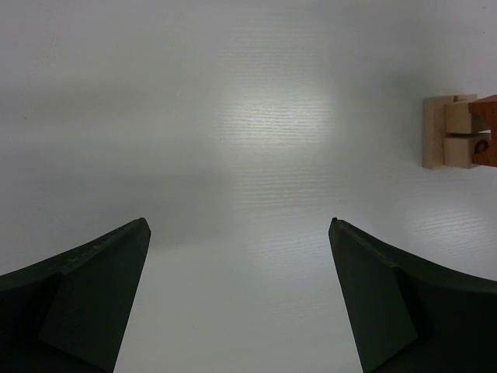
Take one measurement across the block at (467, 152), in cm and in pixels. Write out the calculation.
Actual size ≈ 3.2 cm
Opposite edges: (466, 136), (469, 168)
Size in pixels = √((469 − 466)² + (168 − 136)²) = 32 px
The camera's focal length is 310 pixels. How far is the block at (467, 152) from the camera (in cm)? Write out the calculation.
Depth = focal length × actual size ÷ size in pixels = 310 × 3.2 ÷ 32 = 31.0 cm
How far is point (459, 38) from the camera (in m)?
0.31
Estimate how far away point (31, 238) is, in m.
0.26
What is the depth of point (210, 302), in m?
0.31
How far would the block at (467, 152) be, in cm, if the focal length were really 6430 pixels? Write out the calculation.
Depth = focal length × actual size ÷ size in pixels = 6430 × 3.2 ÷ 32 = 643.0 cm
